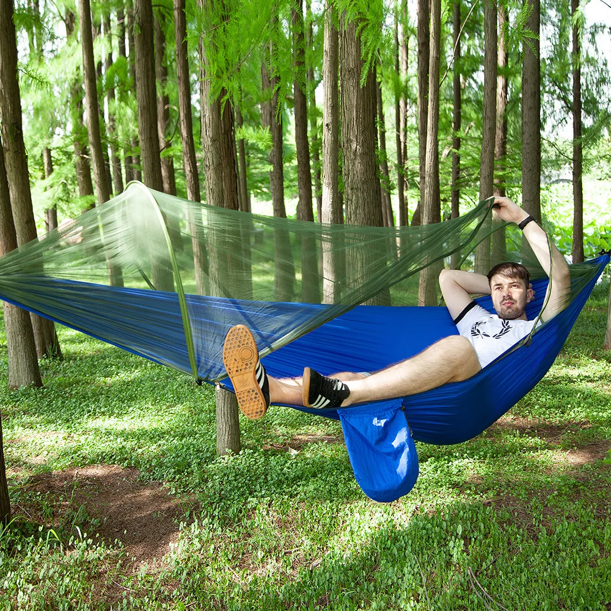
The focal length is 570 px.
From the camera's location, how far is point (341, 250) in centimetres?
212

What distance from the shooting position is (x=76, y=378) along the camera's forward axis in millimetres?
4324

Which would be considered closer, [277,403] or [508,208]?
[277,403]

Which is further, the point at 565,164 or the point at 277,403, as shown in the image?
the point at 565,164

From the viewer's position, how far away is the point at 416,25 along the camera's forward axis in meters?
5.88

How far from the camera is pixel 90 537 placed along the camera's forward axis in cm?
220

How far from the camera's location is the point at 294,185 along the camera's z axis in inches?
473

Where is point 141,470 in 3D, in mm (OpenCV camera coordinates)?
(-779, 785, 2729)

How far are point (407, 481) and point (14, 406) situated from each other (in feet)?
9.60

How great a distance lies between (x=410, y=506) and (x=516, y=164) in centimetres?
517

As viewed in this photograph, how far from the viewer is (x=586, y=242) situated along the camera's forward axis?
407 inches

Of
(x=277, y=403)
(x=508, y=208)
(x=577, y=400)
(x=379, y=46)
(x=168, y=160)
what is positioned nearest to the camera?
(x=277, y=403)

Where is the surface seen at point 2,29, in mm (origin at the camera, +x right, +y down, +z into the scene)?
(-1939, -1770, 3680)

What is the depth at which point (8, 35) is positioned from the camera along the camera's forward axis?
12.2 ft

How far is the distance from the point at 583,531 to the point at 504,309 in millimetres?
870

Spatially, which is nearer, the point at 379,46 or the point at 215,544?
the point at 215,544

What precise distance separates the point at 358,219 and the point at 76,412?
7.00 ft

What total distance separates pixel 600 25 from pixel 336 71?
522cm

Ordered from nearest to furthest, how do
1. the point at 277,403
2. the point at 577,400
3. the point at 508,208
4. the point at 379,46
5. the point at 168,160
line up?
the point at 277,403 < the point at 508,208 < the point at 379,46 < the point at 577,400 < the point at 168,160

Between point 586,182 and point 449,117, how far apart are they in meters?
6.56

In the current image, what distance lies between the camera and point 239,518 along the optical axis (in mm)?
2318

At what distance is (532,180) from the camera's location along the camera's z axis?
4910 mm

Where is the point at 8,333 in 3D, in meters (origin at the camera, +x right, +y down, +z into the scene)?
(-1.99, 0.19, 3.85)
